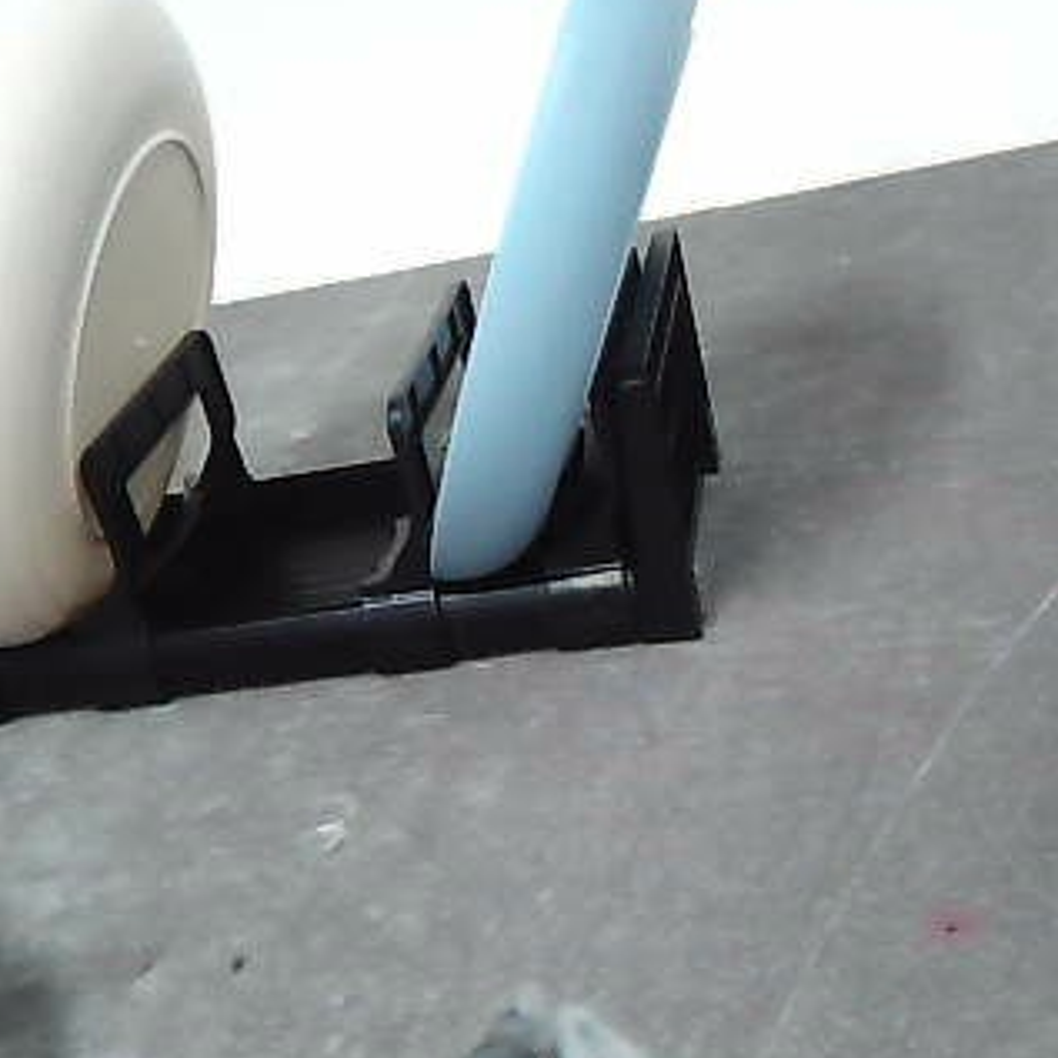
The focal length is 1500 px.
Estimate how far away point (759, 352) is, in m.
0.569
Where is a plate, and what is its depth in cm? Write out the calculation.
Location: (555, 272)
Opposite edges: (497, 245), (619, 281)
Size in pixels = sqrt((619 - 497)^2 + (281 - 245)^2) = 127 px
Physical size: about 3.0 cm
Distance = focal length * physical size / size in pixels = 1500 * 3.0 / 127 = 35.4 cm
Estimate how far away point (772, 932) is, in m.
0.310
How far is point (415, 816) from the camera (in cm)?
37.3
